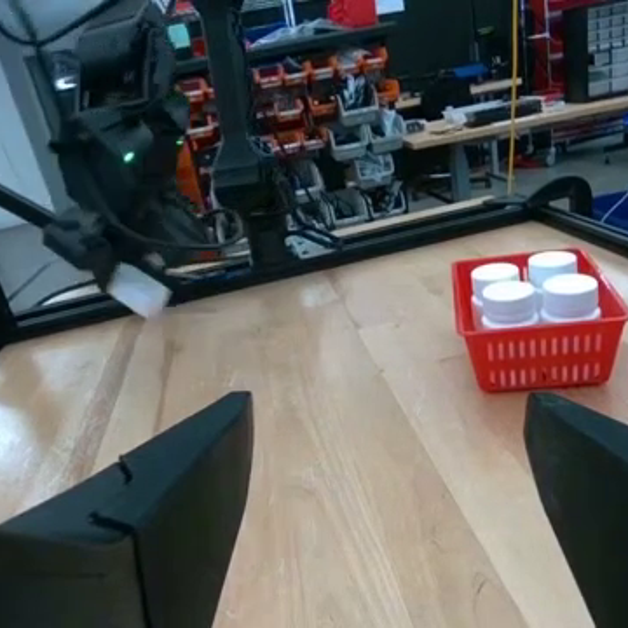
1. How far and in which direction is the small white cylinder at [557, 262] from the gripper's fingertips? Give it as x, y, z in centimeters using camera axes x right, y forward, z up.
[16.2, 32.1, 6.1]
